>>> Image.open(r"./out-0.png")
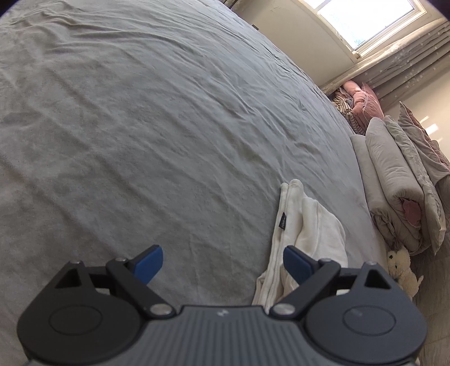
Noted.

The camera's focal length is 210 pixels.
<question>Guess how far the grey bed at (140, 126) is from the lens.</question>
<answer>22.2cm.</answer>
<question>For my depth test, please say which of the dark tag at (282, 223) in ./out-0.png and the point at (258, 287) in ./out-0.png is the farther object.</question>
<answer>The dark tag at (282, 223) in ./out-0.png.</answer>
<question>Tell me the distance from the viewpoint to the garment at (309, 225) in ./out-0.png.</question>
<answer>29.2cm.</answer>
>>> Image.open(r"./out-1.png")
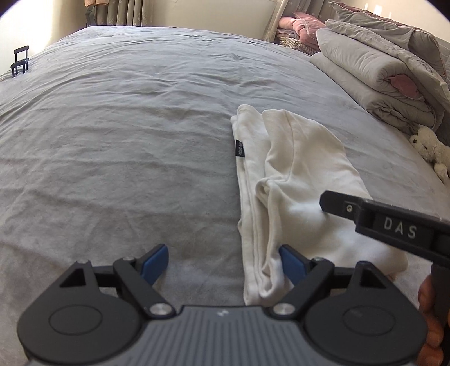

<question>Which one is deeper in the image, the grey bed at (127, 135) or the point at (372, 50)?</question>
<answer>The point at (372, 50).</answer>
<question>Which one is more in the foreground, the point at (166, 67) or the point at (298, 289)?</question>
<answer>The point at (298, 289).</answer>
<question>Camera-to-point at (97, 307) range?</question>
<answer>5.4cm.</answer>
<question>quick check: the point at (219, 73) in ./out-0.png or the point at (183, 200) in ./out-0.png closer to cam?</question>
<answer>The point at (183, 200) in ./out-0.png.</answer>
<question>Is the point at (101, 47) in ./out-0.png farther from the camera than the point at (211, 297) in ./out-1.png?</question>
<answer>Yes.</answer>
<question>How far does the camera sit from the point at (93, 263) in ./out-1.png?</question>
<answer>13.4cm.</answer>
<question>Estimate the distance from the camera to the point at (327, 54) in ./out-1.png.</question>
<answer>72.7cm.</answer>
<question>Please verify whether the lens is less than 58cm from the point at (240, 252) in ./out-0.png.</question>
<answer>Yes.</answer>
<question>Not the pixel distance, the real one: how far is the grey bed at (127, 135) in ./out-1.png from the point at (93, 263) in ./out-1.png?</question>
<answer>16.4cm.</answer>
